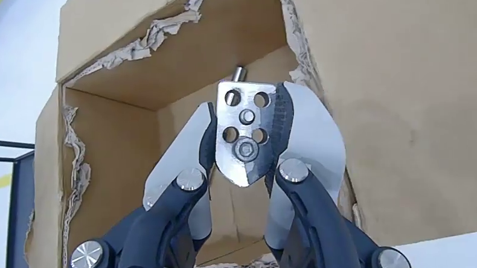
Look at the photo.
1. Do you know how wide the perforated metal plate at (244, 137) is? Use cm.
Close to 2.1 centimeters.
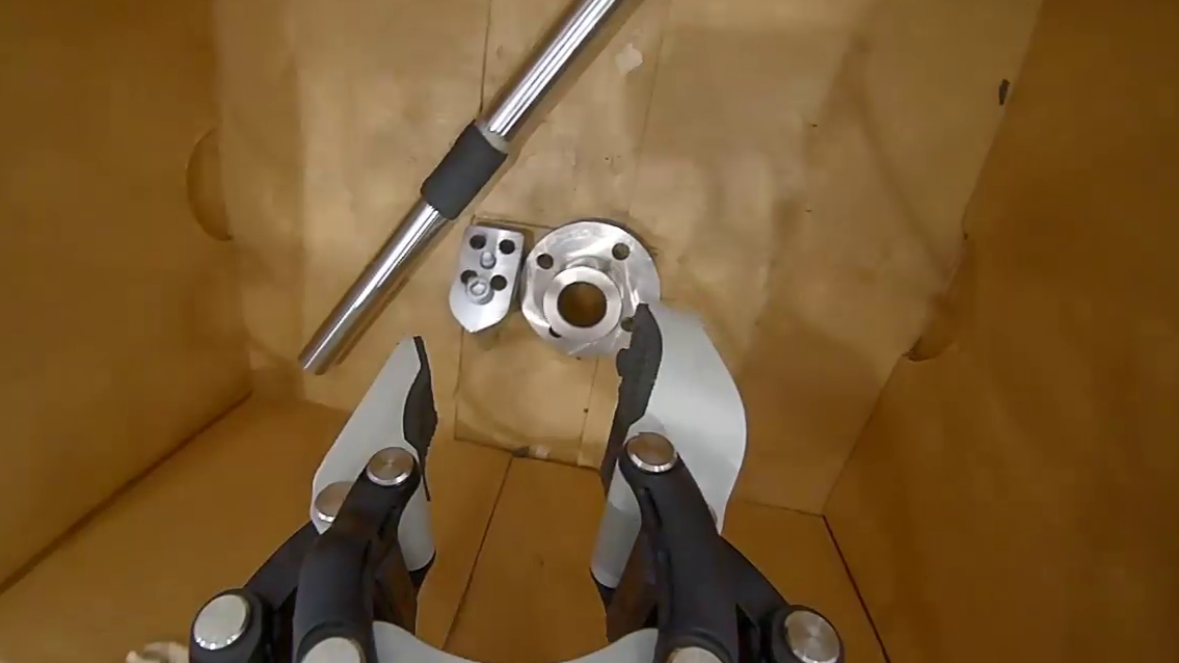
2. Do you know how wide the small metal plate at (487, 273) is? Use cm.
Close to 2.4 centimeters.
